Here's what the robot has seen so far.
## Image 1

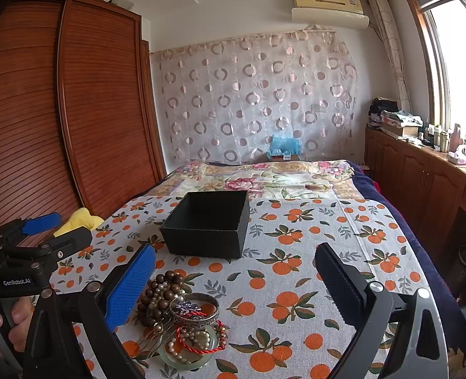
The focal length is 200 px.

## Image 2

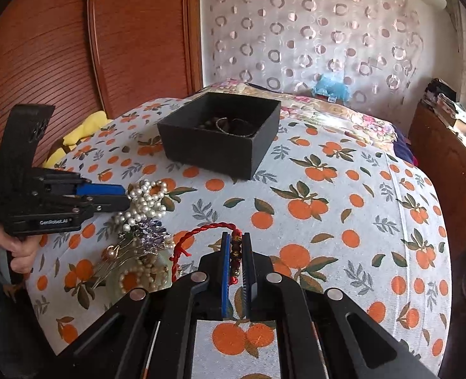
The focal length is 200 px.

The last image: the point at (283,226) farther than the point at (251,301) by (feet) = 0.4
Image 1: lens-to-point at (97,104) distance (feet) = 2.7
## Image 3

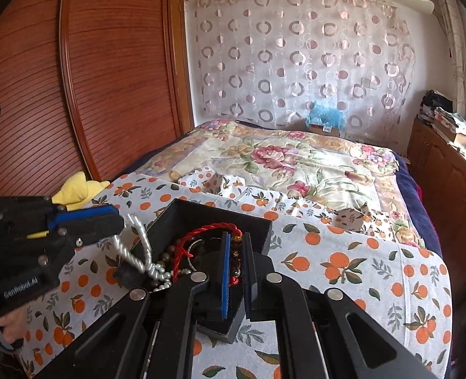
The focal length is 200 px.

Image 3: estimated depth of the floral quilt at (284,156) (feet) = 3.4
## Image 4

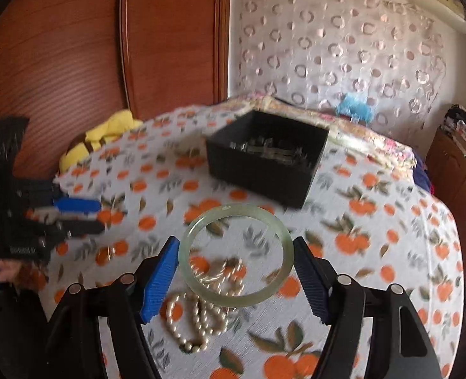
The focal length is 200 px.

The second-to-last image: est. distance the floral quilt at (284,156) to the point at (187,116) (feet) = 5.0
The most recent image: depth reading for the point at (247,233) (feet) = 0.6
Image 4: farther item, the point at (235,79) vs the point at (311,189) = point at (235,79)
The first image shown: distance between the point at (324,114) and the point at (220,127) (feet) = 3.9
